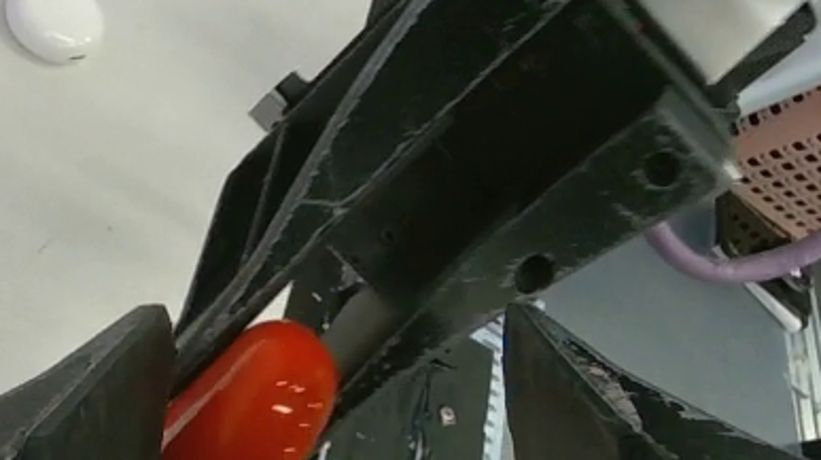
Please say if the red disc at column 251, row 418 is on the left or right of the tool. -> left
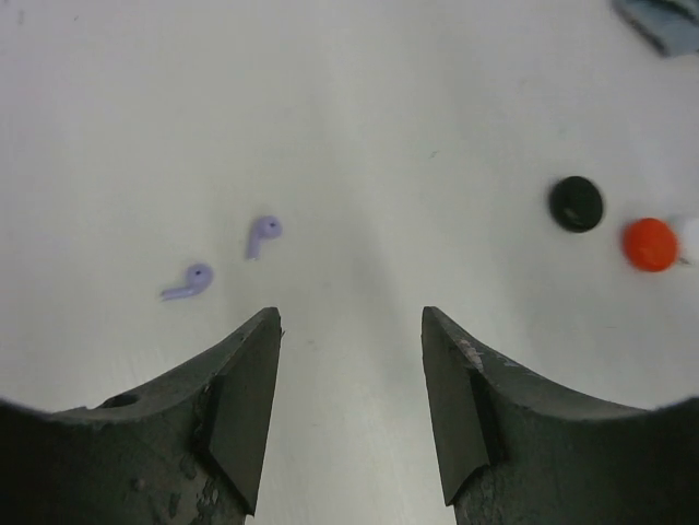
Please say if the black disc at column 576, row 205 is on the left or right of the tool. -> right
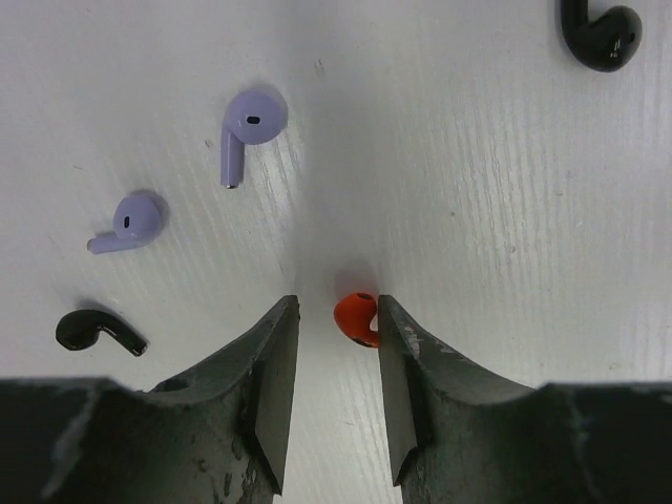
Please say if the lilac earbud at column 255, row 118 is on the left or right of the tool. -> left
